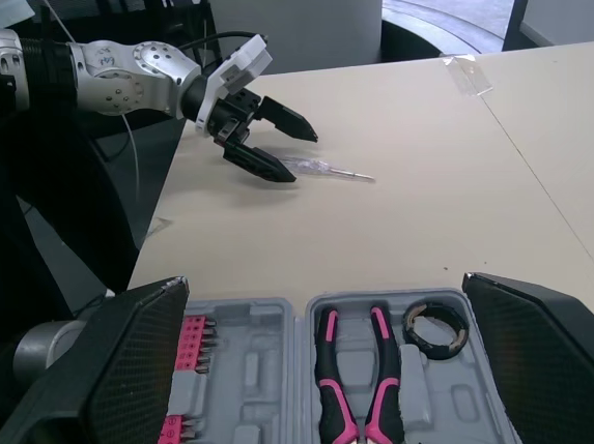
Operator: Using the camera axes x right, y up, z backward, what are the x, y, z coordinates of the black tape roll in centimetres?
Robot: (10.2, -4.6, -30.1)
